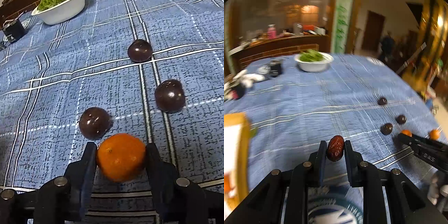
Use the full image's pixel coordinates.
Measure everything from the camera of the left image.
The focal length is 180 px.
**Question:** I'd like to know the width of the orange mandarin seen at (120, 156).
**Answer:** Approximately 3.1 cm.

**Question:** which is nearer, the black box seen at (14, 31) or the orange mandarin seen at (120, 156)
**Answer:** That would be the orange mandarin.

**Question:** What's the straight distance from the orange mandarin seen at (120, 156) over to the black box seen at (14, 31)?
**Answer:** Best guess: 46.2 cm.

